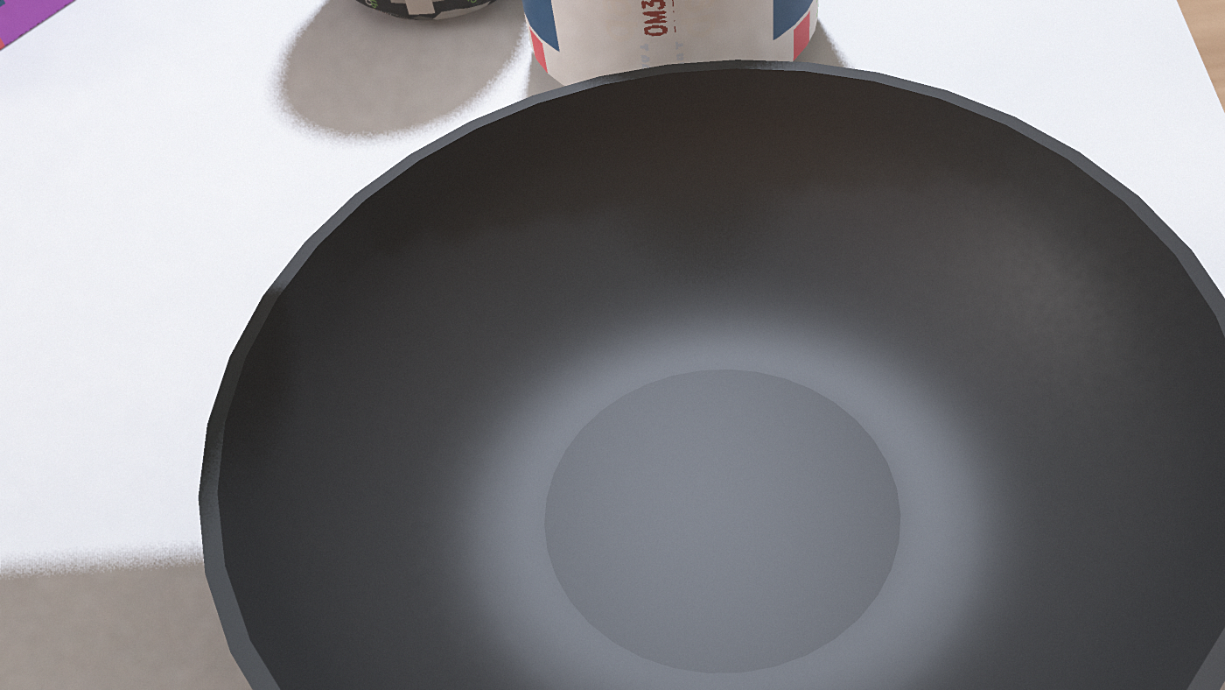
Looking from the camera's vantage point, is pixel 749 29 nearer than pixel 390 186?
No

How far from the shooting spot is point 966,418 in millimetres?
215

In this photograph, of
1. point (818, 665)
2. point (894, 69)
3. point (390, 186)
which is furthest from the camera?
point (894, 69)

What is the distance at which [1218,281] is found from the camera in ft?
0.786

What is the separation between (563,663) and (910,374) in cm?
8.8

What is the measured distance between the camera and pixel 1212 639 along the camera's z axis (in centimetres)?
14.7

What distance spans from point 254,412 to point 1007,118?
147 millimetres

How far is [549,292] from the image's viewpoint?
0.240m

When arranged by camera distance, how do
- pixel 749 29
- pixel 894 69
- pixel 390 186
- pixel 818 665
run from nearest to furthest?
pixel 818 665
pixel 390 186
pixel 749 29
pixel 894 69

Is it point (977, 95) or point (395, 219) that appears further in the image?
point (977, 95)

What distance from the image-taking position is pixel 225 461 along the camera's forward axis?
0.597 feet

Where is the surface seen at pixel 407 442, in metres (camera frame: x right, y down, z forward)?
(-0.039, 0.019, 0.218)

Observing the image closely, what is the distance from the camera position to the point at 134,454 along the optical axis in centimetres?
24.1

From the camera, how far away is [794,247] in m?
0.240

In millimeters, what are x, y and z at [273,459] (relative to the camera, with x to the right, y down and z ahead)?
(-58, 20, 195)

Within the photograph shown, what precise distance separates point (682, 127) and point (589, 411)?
6.3cm

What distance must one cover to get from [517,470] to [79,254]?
139mm

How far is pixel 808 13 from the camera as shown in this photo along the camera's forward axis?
29.2 cm

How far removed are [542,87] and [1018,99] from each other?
4.84 inches

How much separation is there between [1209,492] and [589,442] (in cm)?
10.9

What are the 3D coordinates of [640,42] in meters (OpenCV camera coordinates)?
(0.007, -0.073, 0.275)

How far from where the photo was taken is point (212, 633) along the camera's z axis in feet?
0.693
